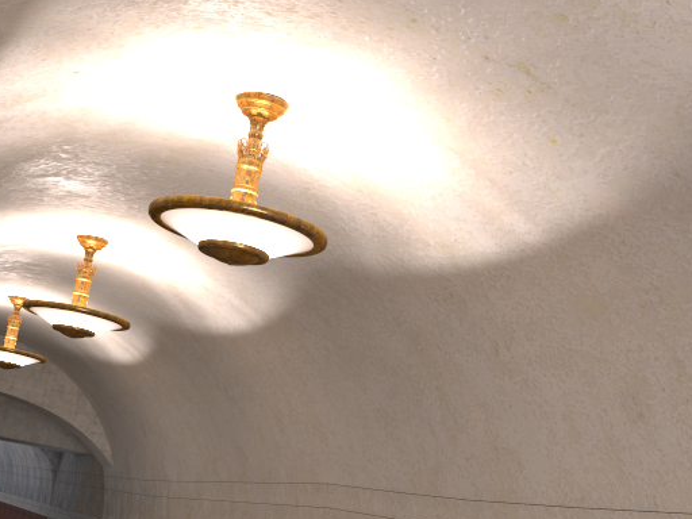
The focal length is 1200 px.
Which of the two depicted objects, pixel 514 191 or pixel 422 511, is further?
pixel 422 511

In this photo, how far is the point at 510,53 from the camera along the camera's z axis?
5.54m

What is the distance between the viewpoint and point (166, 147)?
314 inches

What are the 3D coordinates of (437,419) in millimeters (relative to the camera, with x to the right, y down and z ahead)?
(708, 1242, 9249)

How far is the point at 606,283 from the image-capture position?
6.68m

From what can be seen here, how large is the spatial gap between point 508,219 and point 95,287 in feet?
25.1

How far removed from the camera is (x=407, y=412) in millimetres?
9673

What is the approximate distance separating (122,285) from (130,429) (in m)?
6.17

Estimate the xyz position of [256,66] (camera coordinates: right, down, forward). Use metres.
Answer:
(-0.47, -1.00, 6.33)

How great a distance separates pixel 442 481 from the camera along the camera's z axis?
939cm

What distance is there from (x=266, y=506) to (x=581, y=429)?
642 centimetres

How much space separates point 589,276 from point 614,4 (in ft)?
7.15

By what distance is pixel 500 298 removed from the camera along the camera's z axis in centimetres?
766

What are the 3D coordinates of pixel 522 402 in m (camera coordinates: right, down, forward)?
(1.19, 0.96, 8.06)

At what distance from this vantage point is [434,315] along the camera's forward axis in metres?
8.51

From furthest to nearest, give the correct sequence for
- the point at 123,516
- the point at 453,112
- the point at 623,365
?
the point at 123,516 > the point at 623,365 > the point at 453,112

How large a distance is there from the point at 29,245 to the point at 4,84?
6.00m

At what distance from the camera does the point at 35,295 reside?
49.8 ft

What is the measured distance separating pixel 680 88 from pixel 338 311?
492 cm

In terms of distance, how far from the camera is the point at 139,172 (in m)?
8.68

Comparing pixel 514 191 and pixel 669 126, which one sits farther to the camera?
pixel 514 191

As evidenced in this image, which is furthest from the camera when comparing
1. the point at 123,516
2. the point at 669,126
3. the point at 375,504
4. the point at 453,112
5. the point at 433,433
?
the point at 123,516
